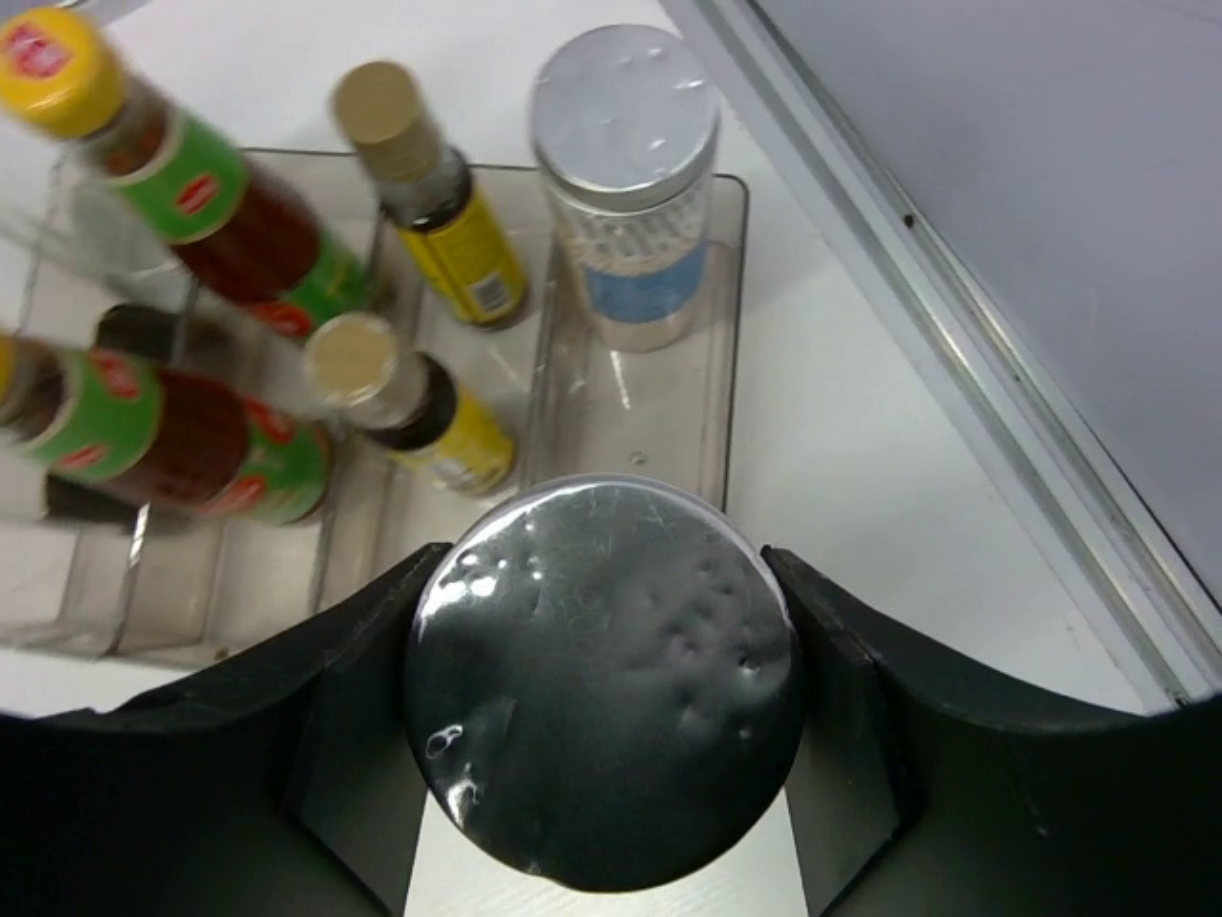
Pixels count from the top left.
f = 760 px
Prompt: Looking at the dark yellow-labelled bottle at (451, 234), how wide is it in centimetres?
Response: about 3.3 centimeters

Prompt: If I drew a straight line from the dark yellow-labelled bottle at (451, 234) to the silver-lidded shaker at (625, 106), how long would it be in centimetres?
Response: about 8.7 centimeters

